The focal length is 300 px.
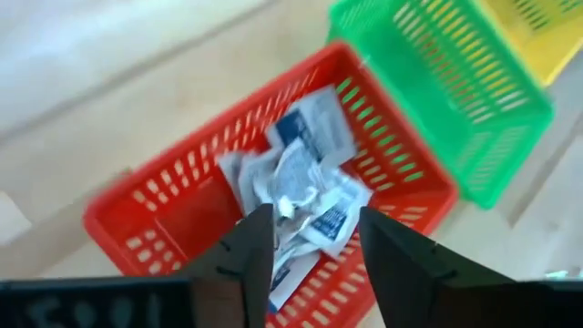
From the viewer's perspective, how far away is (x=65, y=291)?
0.035 m

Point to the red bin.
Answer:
[274, 210]

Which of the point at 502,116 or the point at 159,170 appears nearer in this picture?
the point at 159,170

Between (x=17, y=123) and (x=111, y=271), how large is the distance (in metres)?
0.094

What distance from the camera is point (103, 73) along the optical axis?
6.84 inches

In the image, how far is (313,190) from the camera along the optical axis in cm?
17.7

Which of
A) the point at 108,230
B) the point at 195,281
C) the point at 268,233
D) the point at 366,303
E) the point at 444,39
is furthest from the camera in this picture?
the point at 444,39

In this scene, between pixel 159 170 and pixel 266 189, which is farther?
pixel 266 189

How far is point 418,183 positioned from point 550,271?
18.7 cm

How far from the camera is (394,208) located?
19.0 cm

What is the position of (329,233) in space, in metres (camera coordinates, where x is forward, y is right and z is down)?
(0.178, 0.021, 0.040)

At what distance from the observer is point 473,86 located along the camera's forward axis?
23.6cm

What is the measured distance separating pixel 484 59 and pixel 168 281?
26.1 cm

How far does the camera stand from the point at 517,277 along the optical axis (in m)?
0.245

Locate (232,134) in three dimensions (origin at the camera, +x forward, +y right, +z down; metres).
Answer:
(0.153, -0.032, -0.017)

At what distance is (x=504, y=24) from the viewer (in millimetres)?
303

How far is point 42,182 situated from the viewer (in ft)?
0.505
